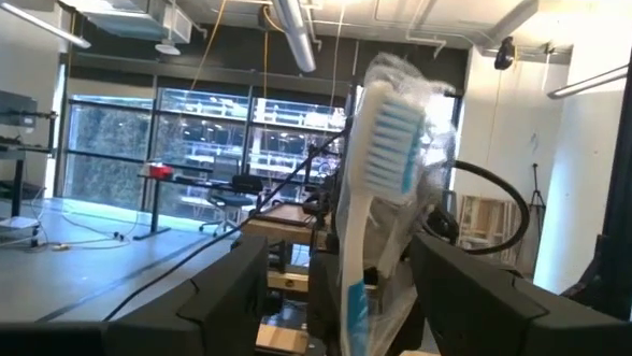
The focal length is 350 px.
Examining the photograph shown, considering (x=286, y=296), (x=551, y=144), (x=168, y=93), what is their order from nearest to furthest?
1. (x=286, y=296)
2. (x=551, y=144)
3. (x=168, y=93)

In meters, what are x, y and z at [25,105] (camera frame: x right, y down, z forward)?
(-2.867, -0.709, 3.364)

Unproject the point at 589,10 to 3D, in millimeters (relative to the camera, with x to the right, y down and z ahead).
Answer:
(2612, -1601, 3344)

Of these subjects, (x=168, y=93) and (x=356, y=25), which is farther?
(x=168, y=93)

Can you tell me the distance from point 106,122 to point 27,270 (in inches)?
98.51

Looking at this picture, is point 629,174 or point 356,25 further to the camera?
point 356,25

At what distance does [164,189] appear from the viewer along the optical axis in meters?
4.46

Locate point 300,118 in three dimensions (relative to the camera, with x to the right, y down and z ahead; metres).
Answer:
(-0.202, -0.752, 4.458)

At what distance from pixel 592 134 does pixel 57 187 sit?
6.56m

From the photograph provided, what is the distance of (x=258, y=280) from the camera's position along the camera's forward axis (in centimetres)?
8.8

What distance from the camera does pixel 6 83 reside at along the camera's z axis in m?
3.94

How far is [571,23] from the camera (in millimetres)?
3547

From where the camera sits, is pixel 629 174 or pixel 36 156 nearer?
pixel 629 174

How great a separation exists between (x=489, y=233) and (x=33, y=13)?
5.85 m

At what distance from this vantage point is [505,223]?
13.118 ft

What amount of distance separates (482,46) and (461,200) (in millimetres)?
1808

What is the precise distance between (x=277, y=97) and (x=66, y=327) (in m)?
4.60

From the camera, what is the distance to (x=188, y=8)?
409.4 centimetres

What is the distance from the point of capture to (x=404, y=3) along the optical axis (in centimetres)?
341.1

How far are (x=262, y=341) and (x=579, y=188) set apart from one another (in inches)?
161.62

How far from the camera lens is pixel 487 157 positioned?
13.361ft

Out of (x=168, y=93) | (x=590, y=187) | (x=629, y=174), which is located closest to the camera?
(x=629, y=174)

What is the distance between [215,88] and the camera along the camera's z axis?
457.0cm
